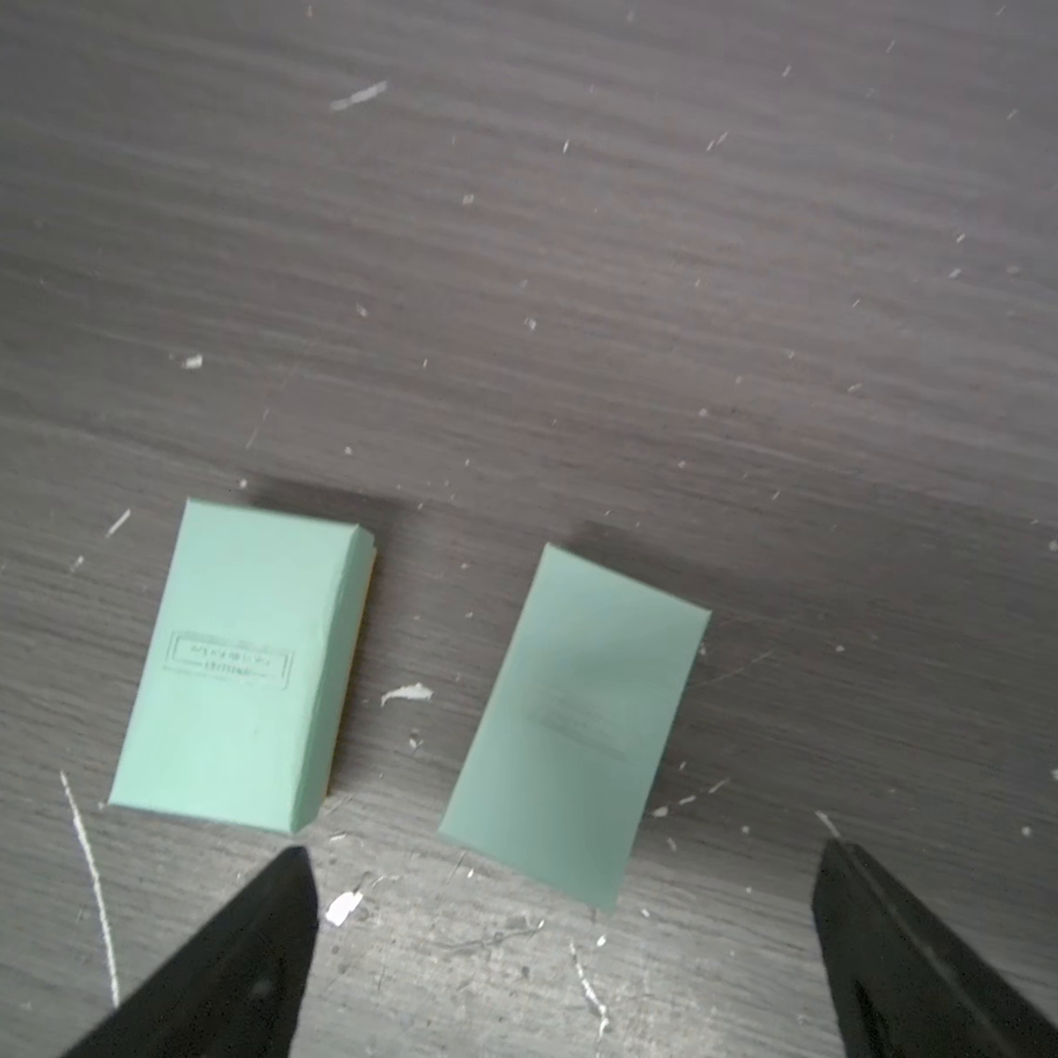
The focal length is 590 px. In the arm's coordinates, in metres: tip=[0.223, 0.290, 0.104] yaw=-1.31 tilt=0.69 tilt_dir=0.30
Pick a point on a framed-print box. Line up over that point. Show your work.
Framed-print box: pixel (240, 663)
Going straight down, the gripper lands at: (596, 800)
Gap right in the image: about -0.098 m
Gap up in the image: about 0.032 m
Image right, in the arm's axes = (cos(yaw), sin(yaw)) = (cos(-1.31), sin(-1.31)) = (0.258, -0.966)
Image up, in the arm's axes = (-sin(yaw), cos(yaw)) = (0.966, 0.258)
Move = gap right * image right + gap up * image up = -0.098 * (0.258, -0.966) + 0.032 * (0.966, 0.258) = (0.006, 0.103) m
Target = tip + move = (0.223, 0.290) + (0.006, 0.103) = (0.229, 0.393) m
Length of the move = sqrt(0.006^2 + 0.103^2) = 0.103 m
Lined up before moving (within 0.02 m)? 0.103 >= 0.02, so no
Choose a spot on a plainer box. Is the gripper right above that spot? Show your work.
Plainer box: pixel (577, 713)
Going straight down, the gripper lands at: (596, 800)
Gap right in the image: about -0.005 m
Gap up in the image: about 0.020 m
Image right, in the arm's axes = (cos(yaw), sin(yaw)) = (cos(-1.31), sin(-1.31)) = (0.258, -0.966)
Image up, in the arm's axes = (-sin(yaw), cos(yaw)) = (0.966, 0.258)
Move = gap right * image right + gap up * image up = -0.005 * (0.258, -0.966) + 0.020 * (0.966, 0.258) = (0.018, 0.010) m
Target = tip + move = (0.223, 0.290) + (0.018, 0.010) = (0.241, 0.300) m
Length of the move = sqrt(0.018^2 + 0.010^2) = 0.021 m
Lined up (within 0.02 m)? 0.021 >= 0.02, so no
